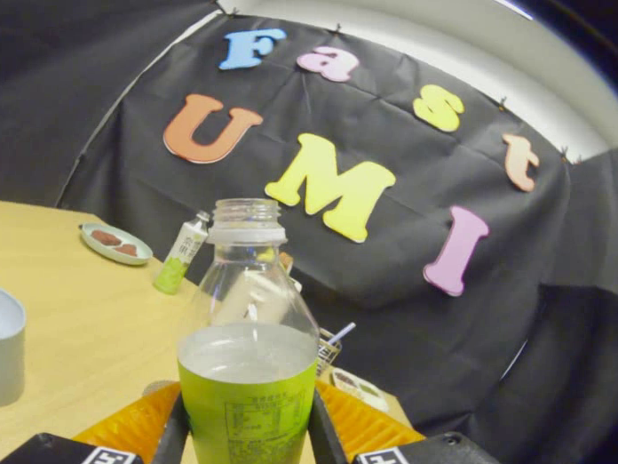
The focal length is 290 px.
If you measured from the camera, would the wooden table at (x=75, y=325) or the straw at (x=346, y=330) be closer? -> The wooden table
If you measured from the camera, would the small green-and-white bottle at (x=181, y=254) or point (x=476, y=179) be closer? -> The small green-and-white bottle at (x=181, y=254)
If you measured from the camera, would point (x=321, y=236) or point (x=174, y=301) be closer? -> Point (x=174, y=301)
If you measured from the camera, would point (x=324, y=121) or point (x=36, y=287) be closer? -> Point (x=36, y=287)
If you measured from the camera, would point (x=115, y=404) or point (x=376, y=90) be closer? -> Point (x=115, y=404)
How long would a straight line from the small green-and-white bottle at (x=181, y=254) to the wooden table at (x=75, y=325) be? -> 299 mm
Report the point-to-point distance between the straw at (x=346, y=330) and point (x=36, y=287). -> 577 mm
